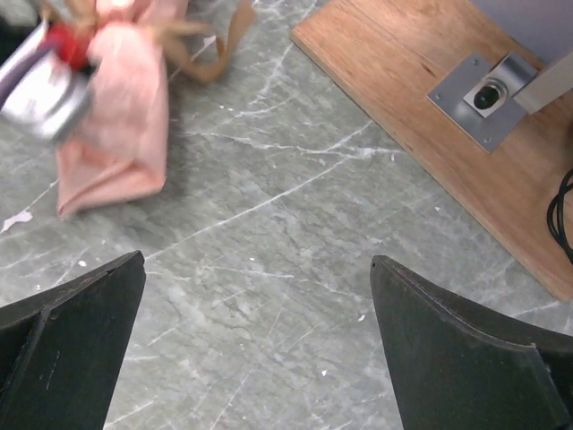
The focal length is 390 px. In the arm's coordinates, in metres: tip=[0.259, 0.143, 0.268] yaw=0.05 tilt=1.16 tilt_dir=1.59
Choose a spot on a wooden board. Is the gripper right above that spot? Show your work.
Wooden board: at (385, 45)
Going straight down, the gripper lands at: (247, 302)
Error right in the image ~ 0.165 m
Error up in the image ~ 0.310 m
Image right, in the arm's axes = (cos(yaw), sin(yaw)) = (cos(0.05), sin(0.05)) = (0.999, 0.050)
Image up, in the arm's axes = (-sin(yaw), cos(yaw)) = (-0.050, 0.999)
Move = error right * image right + error up * image up = 0.165 * (0.999, 0.050) + 0.310 * (-0.050, 0.999) = (0.149, 0.318) m
New position = tip + move = (0.259, 0.143) + (0.149, 0.318) = (0.408, 0.461) m
Length of the move = sqrt(0.149**2 + 0.318**2) = 0.351 m
Lined up (within 0.02 m)? 0.351 >= 0.02, so no
